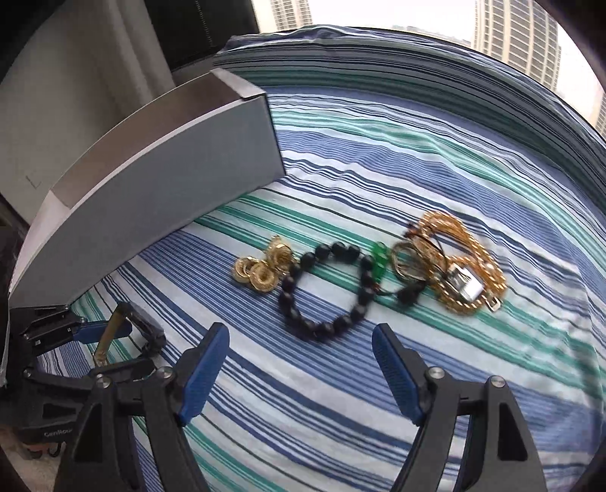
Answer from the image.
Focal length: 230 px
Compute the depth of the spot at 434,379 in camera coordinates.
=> Close to 6.5 cm.
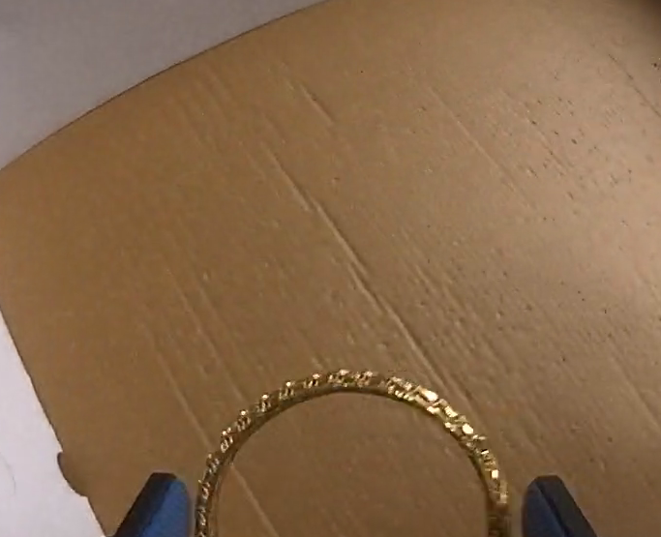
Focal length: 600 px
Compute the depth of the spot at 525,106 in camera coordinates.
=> Close to 25.3 cm.
